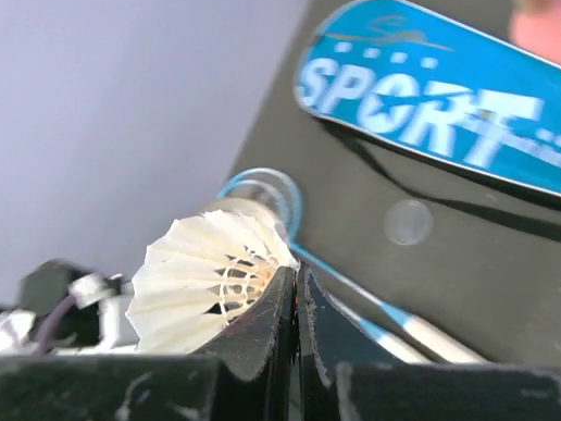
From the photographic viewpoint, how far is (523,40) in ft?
1.739

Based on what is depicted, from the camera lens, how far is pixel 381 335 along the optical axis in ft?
1.804

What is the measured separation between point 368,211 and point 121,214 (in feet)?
1.640

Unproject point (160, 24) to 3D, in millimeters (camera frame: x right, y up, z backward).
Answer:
(-222, 344, -802)

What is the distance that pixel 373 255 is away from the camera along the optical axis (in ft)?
2.021

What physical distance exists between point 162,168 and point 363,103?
432 millimetres

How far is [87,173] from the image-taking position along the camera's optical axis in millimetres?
801

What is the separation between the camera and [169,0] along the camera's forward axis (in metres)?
0.799

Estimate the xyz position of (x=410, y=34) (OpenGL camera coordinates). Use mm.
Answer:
(209, 283, -672)

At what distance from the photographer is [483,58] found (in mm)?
562

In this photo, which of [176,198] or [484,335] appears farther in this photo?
[176,198]

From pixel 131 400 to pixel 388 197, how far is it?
2.043ft

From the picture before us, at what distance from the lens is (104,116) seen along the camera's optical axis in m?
0.791

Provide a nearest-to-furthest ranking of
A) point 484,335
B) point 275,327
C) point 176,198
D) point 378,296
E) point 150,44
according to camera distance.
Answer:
point 275,327, point 484,335, point 378,296, point 150,44, point 176,198

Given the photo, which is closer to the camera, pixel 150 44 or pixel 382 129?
pixel 382 129

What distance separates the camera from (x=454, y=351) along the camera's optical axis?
0.476 metres

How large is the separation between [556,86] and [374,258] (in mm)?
316

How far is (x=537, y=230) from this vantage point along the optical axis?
1.562 ft

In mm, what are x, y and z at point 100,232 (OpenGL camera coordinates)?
(-349, -43, -849)

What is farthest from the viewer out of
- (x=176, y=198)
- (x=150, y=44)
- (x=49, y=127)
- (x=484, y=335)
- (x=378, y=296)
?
(x=176, y=198)

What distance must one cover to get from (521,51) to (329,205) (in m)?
0.348

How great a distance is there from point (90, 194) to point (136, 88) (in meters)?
0.215

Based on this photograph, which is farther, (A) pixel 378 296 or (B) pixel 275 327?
(A) pixel 378 296
